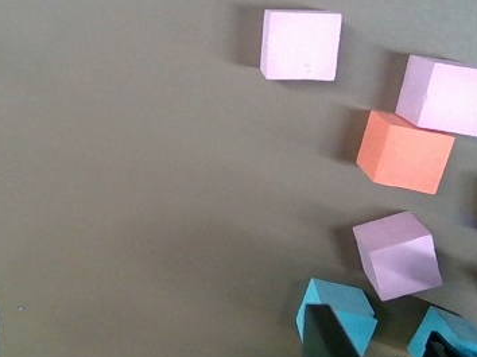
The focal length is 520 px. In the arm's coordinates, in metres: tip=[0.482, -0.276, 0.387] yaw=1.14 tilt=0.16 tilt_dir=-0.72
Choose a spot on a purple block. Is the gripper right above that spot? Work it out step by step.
Purple block: at (446, 94)
Where the gripper would land: (190, 103)
Gap right in the image ≈ 0.236 m
Gap up in the image ≈ 0.017 m
Image right, in the arm's axes = (cos(yaw), sin(yaw)) = (cos(1.14), sin(1.14)) = (0.418, 0.909)
Image up, in the arm's axes = (-sin(yaw), cos(yaw)) = (-0.909, 0.418)
Move = gap right * image right + gap up * image up = 0.236 * (0.418, 0.909) + 0.017 * (-0.909, 0.418) = (0.083, 0.222) m
New position = tip + move = (0.482, -0.276) + (0.083, 0.222) = (0.565, -0.054) m
Distance to move = sqrt(0.083^2 + 0.222^2) = 0.237 m
Lined up (within 0.02 m)? 0.237 >= 0.02, so no
